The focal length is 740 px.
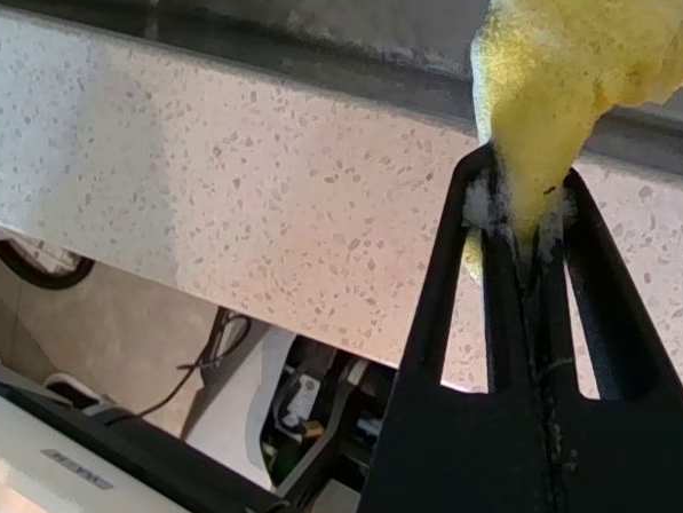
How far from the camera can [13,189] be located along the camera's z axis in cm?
37.3

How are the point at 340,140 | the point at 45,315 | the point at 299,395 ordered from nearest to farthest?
the point at 340,140 → the point at 299,395 → the point at 45,315

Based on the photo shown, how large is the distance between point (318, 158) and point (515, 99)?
0.610 feet

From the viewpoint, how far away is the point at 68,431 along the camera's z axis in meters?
0.437

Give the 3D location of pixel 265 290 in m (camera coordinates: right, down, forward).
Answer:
(-0.031, 0.013, 0.323)

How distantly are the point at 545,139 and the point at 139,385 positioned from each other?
1.506 m

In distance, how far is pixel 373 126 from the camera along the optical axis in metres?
0.292

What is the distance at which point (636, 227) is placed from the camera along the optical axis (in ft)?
0.831

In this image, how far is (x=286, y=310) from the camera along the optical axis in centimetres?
32.1

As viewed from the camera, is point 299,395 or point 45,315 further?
point 45,315

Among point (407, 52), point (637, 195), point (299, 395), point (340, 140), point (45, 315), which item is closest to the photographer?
point (637, 195)

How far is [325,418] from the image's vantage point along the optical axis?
108.3 centimetres

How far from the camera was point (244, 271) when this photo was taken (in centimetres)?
32.6

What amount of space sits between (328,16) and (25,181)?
230 millimetres

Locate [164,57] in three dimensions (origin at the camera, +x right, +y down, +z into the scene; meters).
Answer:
(-0.076, -0.087, 0.328)

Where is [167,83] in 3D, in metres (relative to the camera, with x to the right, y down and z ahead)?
(-0.075, -0.076, 0.329)

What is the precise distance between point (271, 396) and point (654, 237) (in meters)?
0.920

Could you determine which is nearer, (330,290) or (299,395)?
(330,290)

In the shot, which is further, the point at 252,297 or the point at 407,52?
the point at 407,52

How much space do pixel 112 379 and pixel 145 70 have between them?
1.331 metres

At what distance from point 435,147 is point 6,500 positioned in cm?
26.4

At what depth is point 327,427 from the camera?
3.399 ft

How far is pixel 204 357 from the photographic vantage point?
1.150m
